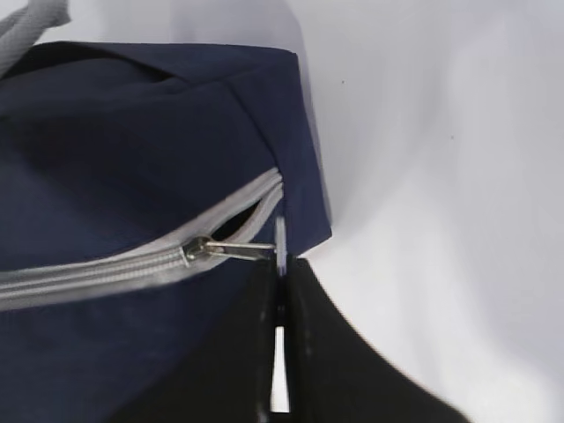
Input: The surface at <463, 184> is further than the surface at <270, 338> by how much, in inches?
Output: 7.9 inches.
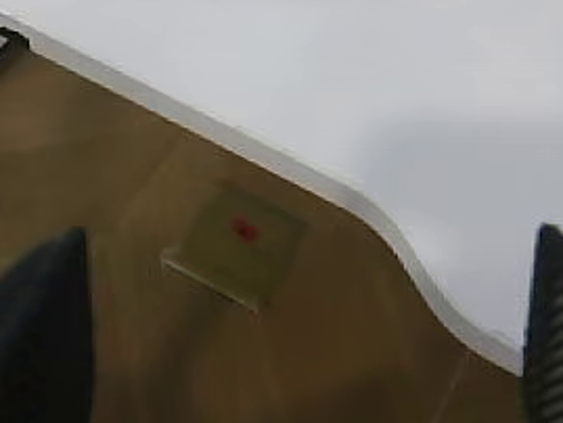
Input: The surface at <407, 317> is further than the surface at <365, 172> by how much, in inches?
Output: 33.0 inches.
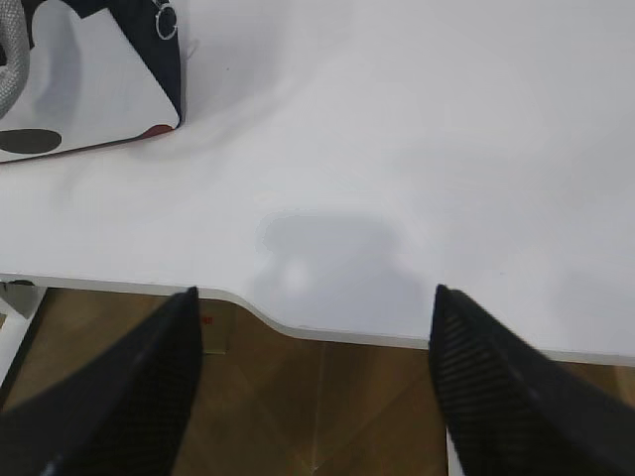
Input: The surface at <403, 458> is further than the surface at <417, 244> by how much, in inches?
Output: 25.6 inches.
